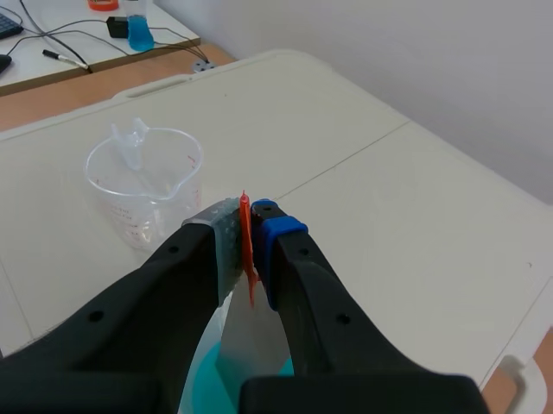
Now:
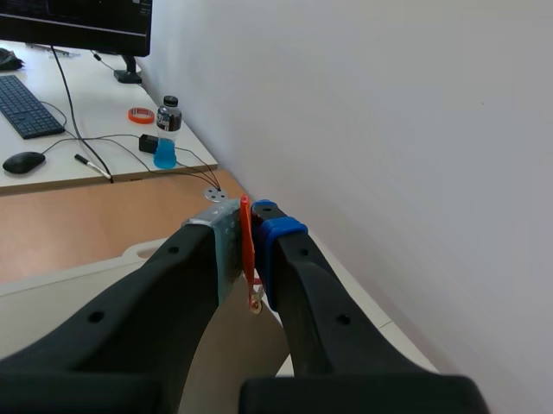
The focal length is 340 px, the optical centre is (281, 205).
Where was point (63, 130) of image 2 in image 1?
[21, 29]
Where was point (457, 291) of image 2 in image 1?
[481, 83]
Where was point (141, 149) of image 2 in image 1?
[112, 35]
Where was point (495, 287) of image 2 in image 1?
[526, 62]
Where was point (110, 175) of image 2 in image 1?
[86, 65]
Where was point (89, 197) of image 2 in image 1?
[71, 89]
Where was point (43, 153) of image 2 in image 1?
[8, 55]
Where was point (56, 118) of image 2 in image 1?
[10, 18]
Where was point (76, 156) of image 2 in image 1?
[44, 52]
